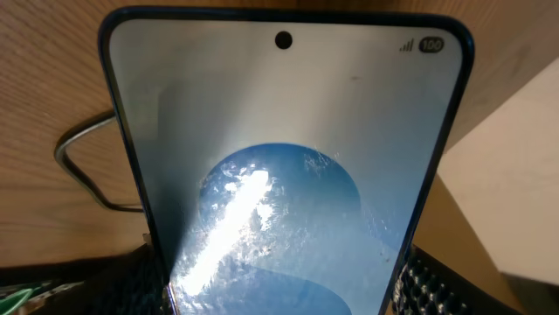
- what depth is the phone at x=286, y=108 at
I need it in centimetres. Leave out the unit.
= 6.3
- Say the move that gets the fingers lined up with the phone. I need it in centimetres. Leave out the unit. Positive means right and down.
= (0.2, -5.4)
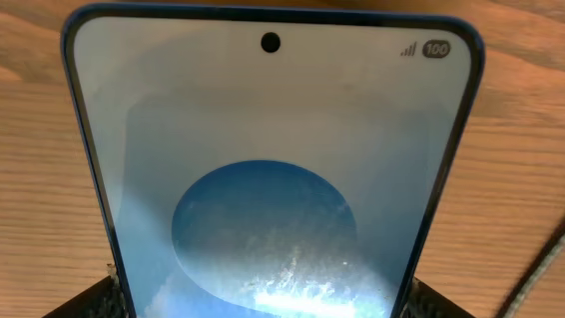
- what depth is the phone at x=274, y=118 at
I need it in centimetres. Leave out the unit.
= 6.4
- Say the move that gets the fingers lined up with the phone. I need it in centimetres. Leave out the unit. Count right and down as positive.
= (0.3, -5.5)
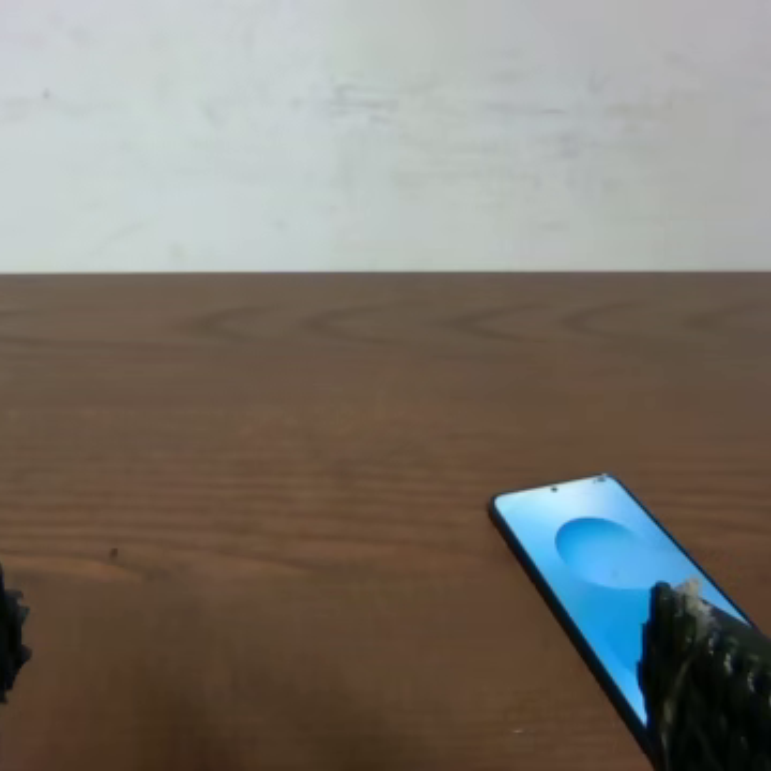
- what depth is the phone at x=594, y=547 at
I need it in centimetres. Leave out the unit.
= 32.4
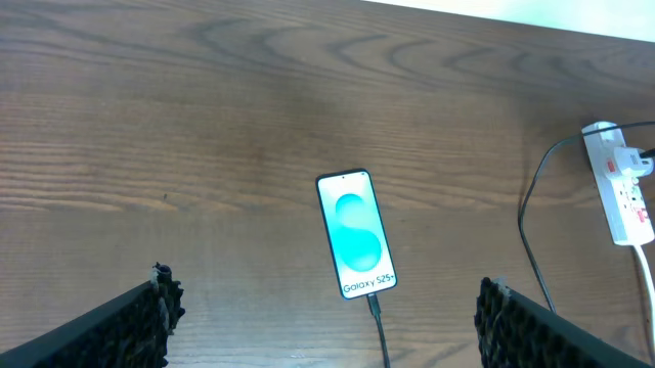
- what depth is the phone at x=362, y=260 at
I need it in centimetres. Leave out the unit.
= 41.8
